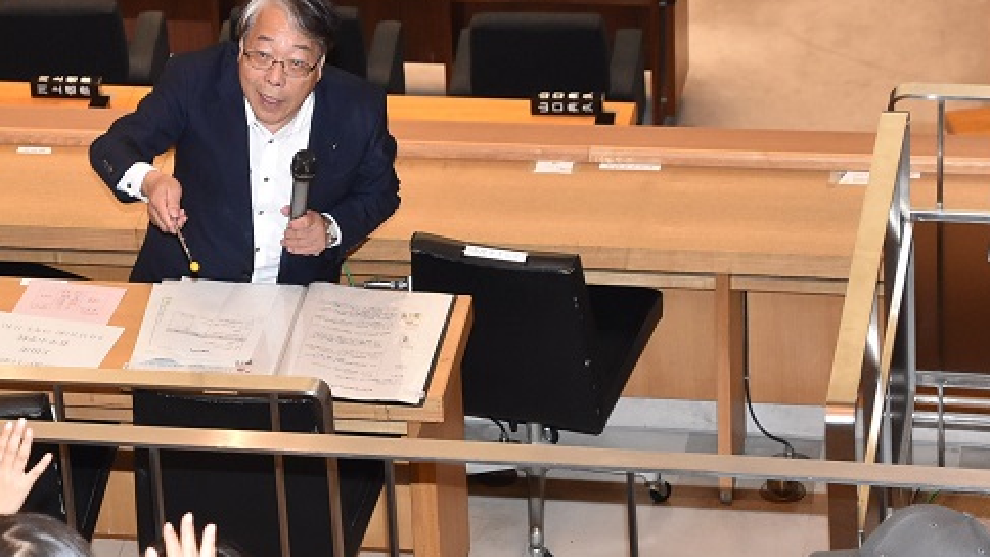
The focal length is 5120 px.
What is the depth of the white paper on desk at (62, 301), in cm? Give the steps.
Edge pixels: (21, 294), (118, 307)
True size across the line of sight ≈ 21.3 cm
Apparent size = sqrt((118 - 21)^2 + (307 - 294)^2) = 98 px
Depth = focal length * true size / apparent size = 5120 * 21.3 / 98 = 1112.8 cm
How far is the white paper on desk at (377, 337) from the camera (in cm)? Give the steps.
Edge pixels: (287, 344), (441, 344)
True size across the line of sight ≈ 32.1 cm
Apparent size = 441 - 287 = 154 px
Depth = focal length * true size / apparent size = 5120 * 32.1 / 154 = 1067.2 cm
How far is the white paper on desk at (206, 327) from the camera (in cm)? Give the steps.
Edge pixels: (141, 324), (291, 330)
True size across the line of sight ≈ 31.2 cm
Apparent size = sqrt((291 - 141)^2 + (330 - 324)^2) = 150 px
Depth = focal length * true size / apparent size = 5120 * 31.2 / 150 = 1065.0 cm
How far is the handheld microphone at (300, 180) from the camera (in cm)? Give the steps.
Edge pixels: (304, 148), (301, 217)
True size across the line of sight ≈ 13.6 cm
Apparent size = sqrt((304 - 301)^2 + (217 - 148)^2) = 69 px
Depth = focal length * true size / apparent size = 5120 * 13.6 / 69 = 1009.2 cm
